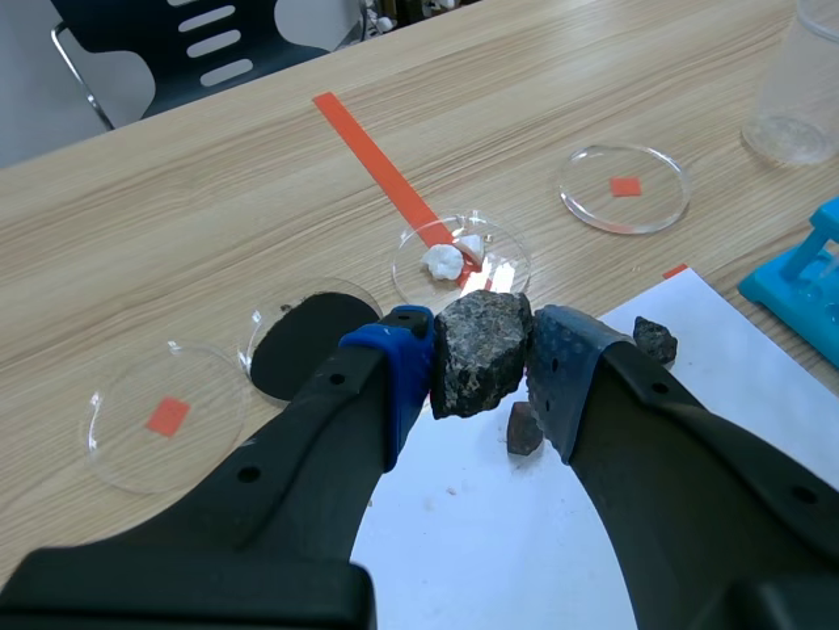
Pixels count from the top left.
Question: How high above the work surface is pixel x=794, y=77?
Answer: Relative to the work surface, the height of pixel x=794, y=77 is 56 mm.

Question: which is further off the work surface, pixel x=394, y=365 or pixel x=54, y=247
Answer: Of pixel x=394, y=365 and pixel x=54, y=247, pixel x=394, y=365 is higher.

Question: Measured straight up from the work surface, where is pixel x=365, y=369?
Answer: Relative to the work surface, the height of pixel x=365, y=369 is 165 mm.

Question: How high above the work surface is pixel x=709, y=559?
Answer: Relative to the work surface, the height of pixel x=709, y=559 is 169 mm.

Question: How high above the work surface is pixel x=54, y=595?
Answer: Measured up from the work surface, pixel x=54, y=595 is at 205 mm.

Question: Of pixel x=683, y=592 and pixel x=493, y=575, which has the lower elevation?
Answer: The one that's lower is pixel x=493, y=575.

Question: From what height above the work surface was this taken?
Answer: The camera is 257 mm above the work surface.

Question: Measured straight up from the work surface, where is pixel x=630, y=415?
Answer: Pixel x=630, y=415 is 163 mm above the work surface.

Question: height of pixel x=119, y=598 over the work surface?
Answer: Measured up from the work surface, pixel x=119, y=598 is at 205 mm.

